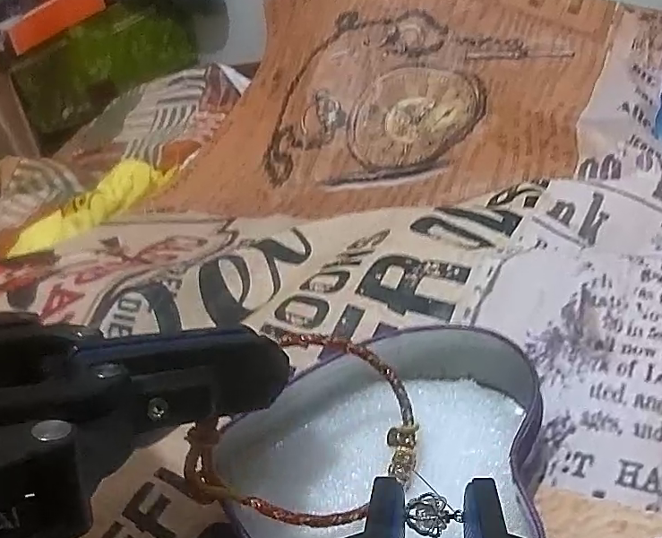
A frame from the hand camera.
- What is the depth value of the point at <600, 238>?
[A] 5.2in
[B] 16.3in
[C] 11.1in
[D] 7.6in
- C
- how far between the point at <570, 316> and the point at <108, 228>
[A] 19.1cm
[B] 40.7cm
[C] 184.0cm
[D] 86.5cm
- B
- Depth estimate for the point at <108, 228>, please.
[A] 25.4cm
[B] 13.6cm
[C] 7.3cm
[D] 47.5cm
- D
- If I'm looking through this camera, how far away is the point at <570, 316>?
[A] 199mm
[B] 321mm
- A
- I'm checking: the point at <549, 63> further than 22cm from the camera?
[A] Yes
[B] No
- A
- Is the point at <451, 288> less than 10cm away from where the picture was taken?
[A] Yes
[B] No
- B
